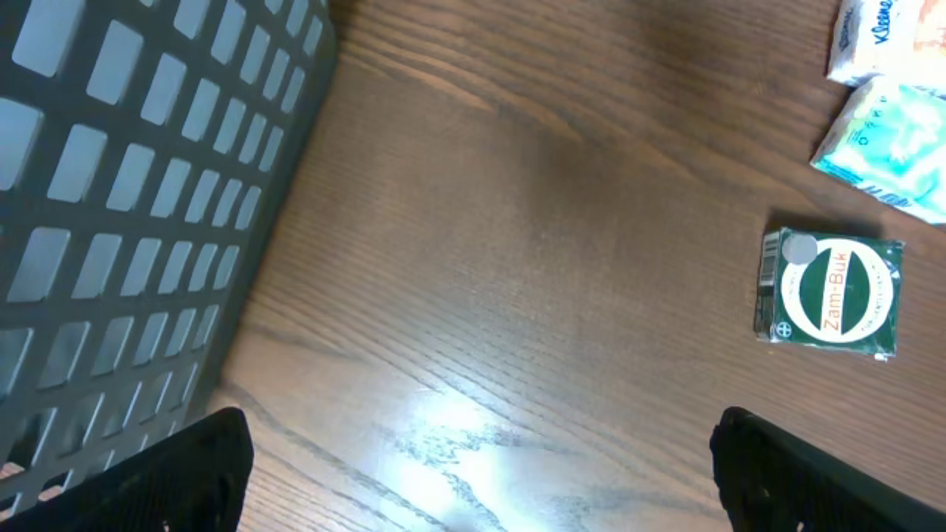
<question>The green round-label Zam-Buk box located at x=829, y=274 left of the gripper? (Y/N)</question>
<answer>N</answer>
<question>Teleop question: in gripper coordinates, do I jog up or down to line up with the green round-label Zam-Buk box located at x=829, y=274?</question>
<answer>Down</answer>
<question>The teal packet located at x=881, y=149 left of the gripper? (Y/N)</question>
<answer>N</answer>
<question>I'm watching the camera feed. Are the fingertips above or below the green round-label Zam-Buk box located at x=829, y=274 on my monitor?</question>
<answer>Below</answer>
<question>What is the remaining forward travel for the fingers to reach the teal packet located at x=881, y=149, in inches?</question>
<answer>Approx. 7.3 inches</answer>
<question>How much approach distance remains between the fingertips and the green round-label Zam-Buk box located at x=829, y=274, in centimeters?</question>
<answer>Approx. 15.9 centimeters</answer>
